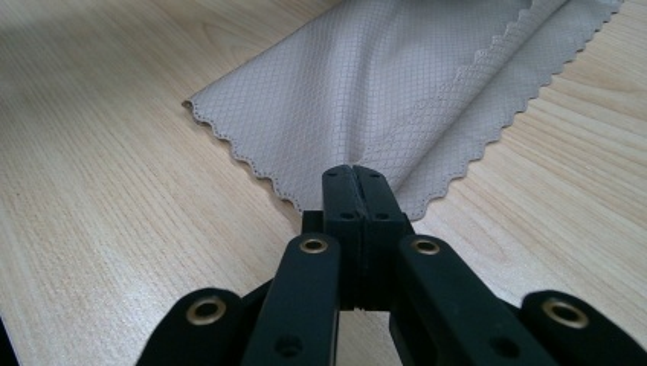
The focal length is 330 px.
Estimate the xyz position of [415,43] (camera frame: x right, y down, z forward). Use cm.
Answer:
(5.2, -7.9, 18.6)

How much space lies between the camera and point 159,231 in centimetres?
12.5

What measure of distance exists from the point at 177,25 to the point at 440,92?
0.16 m

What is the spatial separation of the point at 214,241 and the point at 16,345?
0.07 m

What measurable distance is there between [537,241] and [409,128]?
0.219ft

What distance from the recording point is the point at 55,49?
7.39 inches

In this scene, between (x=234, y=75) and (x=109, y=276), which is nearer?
(x=109, y=276)

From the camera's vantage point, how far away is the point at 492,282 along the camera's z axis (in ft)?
0.37

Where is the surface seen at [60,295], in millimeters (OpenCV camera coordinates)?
(-89, 38, 112)

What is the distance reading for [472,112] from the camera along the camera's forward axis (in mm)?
158

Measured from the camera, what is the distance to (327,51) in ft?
0.61

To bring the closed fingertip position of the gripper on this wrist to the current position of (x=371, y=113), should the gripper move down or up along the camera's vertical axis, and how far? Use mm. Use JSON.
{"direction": "up", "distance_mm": 40}

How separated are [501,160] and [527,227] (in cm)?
3.2

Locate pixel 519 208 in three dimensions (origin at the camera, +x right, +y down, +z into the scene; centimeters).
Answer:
(7.7, 1.0, 12.9)

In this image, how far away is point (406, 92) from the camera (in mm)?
166

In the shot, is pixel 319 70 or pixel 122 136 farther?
pixel 319 70

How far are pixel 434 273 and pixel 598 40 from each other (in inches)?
8.36

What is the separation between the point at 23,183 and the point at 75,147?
0.94 inches

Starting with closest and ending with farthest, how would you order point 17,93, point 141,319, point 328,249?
1. point 328,249
2. point 141,319
3. point 17,93

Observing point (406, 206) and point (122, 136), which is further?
point (122, 136)

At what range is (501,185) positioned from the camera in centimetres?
13.5

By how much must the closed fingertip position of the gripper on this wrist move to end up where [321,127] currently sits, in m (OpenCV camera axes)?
(-0.010, -0.032, 0.041)

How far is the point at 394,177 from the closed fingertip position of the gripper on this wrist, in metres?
0.02

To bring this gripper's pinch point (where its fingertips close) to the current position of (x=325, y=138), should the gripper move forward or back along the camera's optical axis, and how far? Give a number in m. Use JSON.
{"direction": "forward", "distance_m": 0.037}

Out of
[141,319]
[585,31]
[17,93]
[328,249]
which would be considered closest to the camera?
[328,249]

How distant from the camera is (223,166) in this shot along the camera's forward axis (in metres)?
0.14

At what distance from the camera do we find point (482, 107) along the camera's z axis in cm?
15.9
